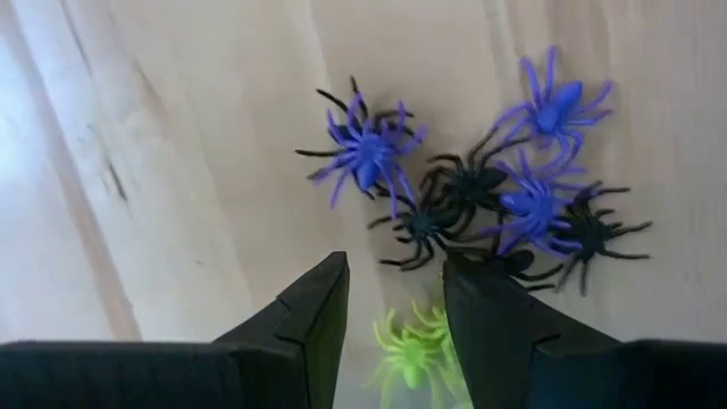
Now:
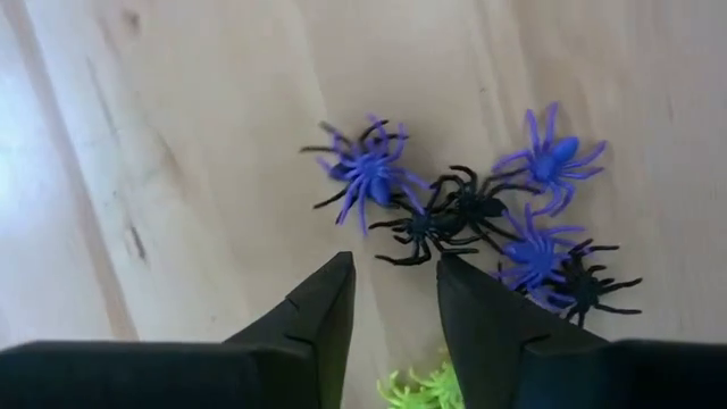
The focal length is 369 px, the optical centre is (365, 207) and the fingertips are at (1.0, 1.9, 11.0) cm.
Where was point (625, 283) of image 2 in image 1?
[633, 227]
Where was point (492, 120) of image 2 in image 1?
[503, 54]
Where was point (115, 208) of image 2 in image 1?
[91, 144]
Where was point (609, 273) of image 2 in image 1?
[617, 216]
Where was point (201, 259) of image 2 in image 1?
[185, 201]
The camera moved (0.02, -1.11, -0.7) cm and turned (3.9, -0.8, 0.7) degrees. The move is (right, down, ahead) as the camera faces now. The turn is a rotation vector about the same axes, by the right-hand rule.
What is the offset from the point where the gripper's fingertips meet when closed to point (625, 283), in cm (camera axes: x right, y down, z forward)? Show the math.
Match in image 1: (633, 227)
Lens distortion: small
Corrected for the turn = (633, 227) rotated by (-3.9, 0.8, -0.7) degrees = (643, 249)
Parallax in y = 249 - 283 = -34 px
Pixels from centre = 249 - 207 = 42 px
Depth = (focal length * move down - pixels from centre * move ahead) / parallax = (369 * (-1.11) - 42 * (-0.7)) / (-34) = (-409.59 - (-29.4)) / (-34) = -380.19 / (-34) = 11.2 cm
Right of the camera = (x - centre x) * depth / focal length = (625 - 365) * 11.2 / 369 = 7.9 cm
Down from the camera = (y - centre y) * depth / focal length = (283 - 207) * 11.2 / 369 = 2.3 cm
From the fingertips = (right, down, depth) - fingertips = (7.9, 2.3, 11.2) - (1.0, 1.9, 11.0) = (6.9, 0.4, 0.2) cm
If I closed now, would that point be between the fingertips? no
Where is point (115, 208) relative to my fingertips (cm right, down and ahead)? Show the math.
Match in image 1: (91, 144)
Lens distortion: small
Corrected for the turn = (91, 144) rotated by (-3.9, 0.8, -0.7) degrees = (101, 173)
Parallax in y = 173 - 208 = -35 px
Pixels from centre = 173 - 207 = -34 px
Depth = (focal length * move down - pixels from centre * move ahead) / parallax = (369 * (-1.11) - (-34) * (-0.7)) / (-35) = (-409.59 - 23.8) / (-35) = -433.39 / (-35) = 12.4 cm
Right of the camera = (x - centre x) * depth / focal length = (115 - 365) * 12.4 / 369 = -8.4 cm
Down from the camera = (y - centre y) * depth / focal length = (208 - 207) * 12.4 / 369 = 0.0 cm
From the fingertips = (right, down, depth) - fingertips = (-8.4, 0.0, 12.4) - (1.0, 1.9, 11.0) = (-9.4, -1.9, 1.4) cm
If I closed now, would that point be between the fingertips? no
